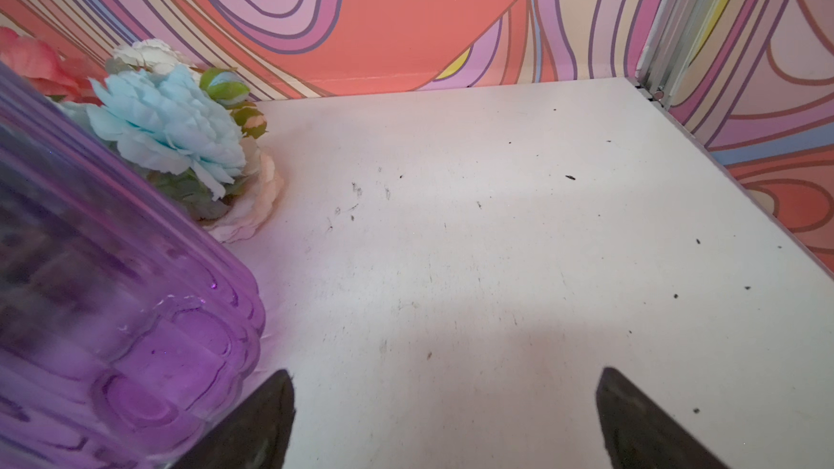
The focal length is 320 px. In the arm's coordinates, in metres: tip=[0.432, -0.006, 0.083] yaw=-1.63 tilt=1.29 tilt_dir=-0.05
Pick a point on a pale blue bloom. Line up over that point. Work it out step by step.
Pale blue bloom: at (168, 126)
Where the gripper would land: (442, 450)
Offset right in the image: about -0.138 m
Offset up in the image: about 0.114 m
Image right, in the arm's axes = (cos(yaw), sin(yaw)) = (cos(-1.63), sin(-1.63)) = (-0.059, -0.998)
Image up, in the arm's axes = (-sin(yaw), cos(yaw)) = (0.998, -0.059)
Move = offset right * image right + offset up * image up = -0.138 * (-0.059, -0.998) + 0.114 * (0.998, -0.059) = (0.122, 0.131) m
Target = tip + move = (0.432, -0.006) + (0.122, 0.131) = (0.554, 0.125) m
Distance to move = sqrt(0.122^2 + 0.131^2) = 0.179 m
Lined up already (within 0.02 m)? 0.179 >= 0.02, so no
